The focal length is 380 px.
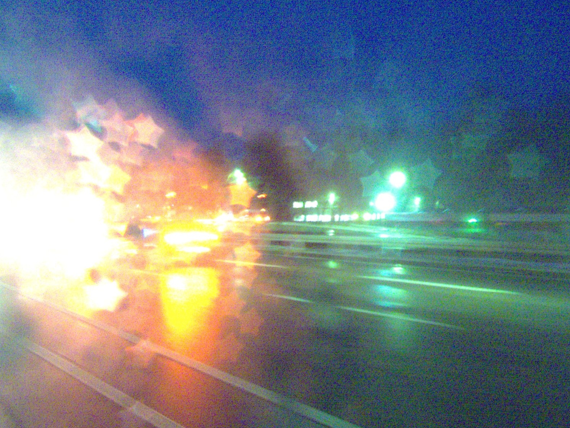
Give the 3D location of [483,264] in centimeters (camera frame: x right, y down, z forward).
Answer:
(586, 145, 1163)

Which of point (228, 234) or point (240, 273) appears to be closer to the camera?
point (240, 273)

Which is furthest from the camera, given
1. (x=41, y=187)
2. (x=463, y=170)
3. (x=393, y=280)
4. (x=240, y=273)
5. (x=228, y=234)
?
(x=41, y=187)

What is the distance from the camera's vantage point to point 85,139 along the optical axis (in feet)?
113

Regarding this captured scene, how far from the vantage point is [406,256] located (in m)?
13.6

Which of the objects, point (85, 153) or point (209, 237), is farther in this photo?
point (85, 153)

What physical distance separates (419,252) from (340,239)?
2.84 metres

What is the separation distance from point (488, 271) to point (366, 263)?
3.48 metres

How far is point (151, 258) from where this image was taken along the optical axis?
1216 cm

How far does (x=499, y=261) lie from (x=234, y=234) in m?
11.4

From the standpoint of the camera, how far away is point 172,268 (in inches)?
457

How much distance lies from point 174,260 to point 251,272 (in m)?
2.69

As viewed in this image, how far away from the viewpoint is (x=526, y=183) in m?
37.4

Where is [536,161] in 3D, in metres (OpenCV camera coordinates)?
(23.60, -4.85, 37.26)

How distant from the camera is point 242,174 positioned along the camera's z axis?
66186mm

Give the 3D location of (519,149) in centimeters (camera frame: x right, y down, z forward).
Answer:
(2207, -593, 3732)

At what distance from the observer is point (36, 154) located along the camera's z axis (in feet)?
138

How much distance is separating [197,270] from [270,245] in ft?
25.3

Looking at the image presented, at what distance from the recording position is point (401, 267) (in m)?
12.0

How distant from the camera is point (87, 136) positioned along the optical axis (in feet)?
113

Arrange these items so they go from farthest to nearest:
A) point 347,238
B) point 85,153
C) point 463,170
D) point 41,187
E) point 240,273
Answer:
point 41,187 > point 85,153 > point 463,170 > point 347,238 > point 240,273

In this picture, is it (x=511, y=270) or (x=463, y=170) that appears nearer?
(x=511, y=270)

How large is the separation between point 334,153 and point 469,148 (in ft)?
97.9
